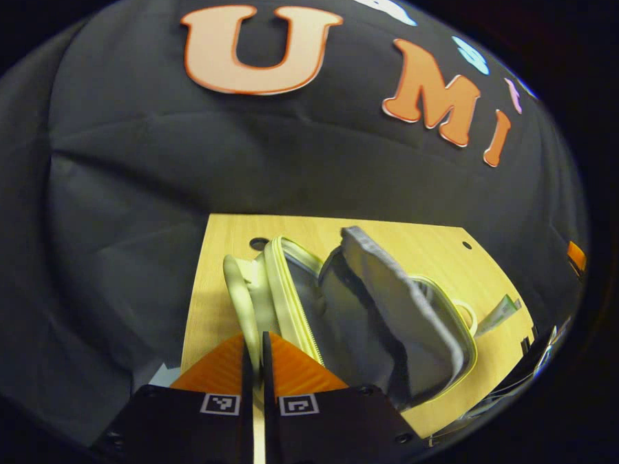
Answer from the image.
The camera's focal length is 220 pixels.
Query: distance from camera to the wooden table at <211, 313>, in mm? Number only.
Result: 364
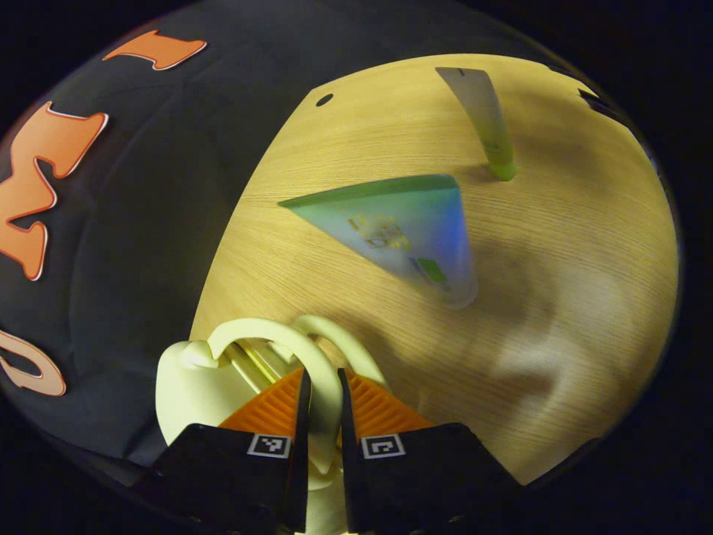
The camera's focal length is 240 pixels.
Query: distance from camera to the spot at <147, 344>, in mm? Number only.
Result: 388
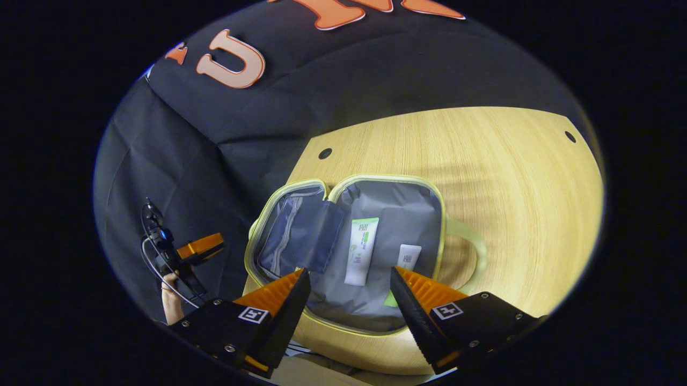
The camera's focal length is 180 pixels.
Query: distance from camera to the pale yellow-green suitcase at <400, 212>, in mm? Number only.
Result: 315
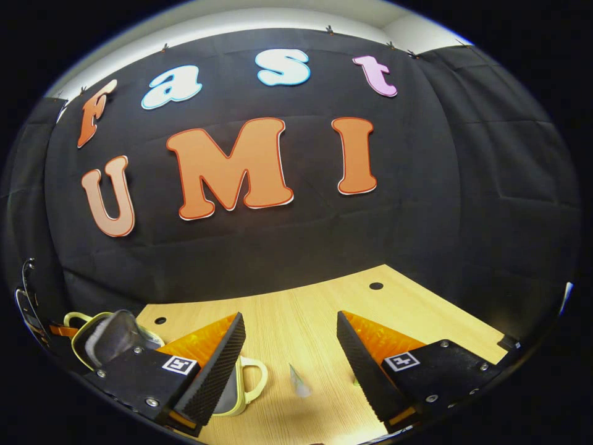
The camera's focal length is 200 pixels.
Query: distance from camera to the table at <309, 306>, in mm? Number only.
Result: 614
